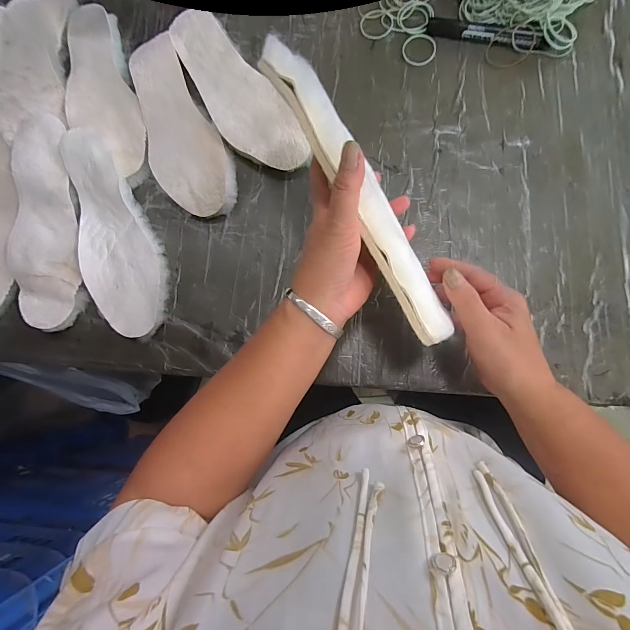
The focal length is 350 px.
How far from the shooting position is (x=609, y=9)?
1.299 ft

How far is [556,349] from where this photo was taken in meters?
0.364

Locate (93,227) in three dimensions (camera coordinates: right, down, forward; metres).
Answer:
(-0.287, -0.114, 0.452)

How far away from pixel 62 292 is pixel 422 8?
575 millimetres

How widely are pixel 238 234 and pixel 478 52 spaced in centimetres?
36.3

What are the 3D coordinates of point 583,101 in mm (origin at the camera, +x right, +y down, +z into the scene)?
(299, -238, 389)

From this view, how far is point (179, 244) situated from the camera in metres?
0.452

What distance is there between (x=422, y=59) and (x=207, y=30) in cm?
28.7

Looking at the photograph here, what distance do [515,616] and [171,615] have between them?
0.574 ft

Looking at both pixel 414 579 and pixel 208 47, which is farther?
pixel 208 47

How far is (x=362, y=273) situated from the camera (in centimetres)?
29.5

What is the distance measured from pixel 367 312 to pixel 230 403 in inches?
7.72

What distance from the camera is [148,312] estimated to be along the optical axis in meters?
0.418

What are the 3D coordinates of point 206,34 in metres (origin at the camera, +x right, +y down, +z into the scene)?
(-0.146, -0.377, 0.469)

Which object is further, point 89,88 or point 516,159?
point 89,88

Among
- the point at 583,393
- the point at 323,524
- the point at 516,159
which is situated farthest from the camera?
the point at 516,159

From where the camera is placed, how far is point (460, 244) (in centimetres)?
39.5

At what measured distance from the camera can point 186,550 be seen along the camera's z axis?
0.226 metres

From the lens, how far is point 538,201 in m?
0.386

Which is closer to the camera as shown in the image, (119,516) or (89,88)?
(119,516)

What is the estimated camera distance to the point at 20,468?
0.851 metres

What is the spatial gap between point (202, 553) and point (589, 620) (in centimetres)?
21.0

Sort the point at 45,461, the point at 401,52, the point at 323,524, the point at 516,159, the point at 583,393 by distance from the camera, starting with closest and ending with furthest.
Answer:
the point at 323,524, the point at 583,393, the point at 516,159, the point at 401,52, the point at 45,461
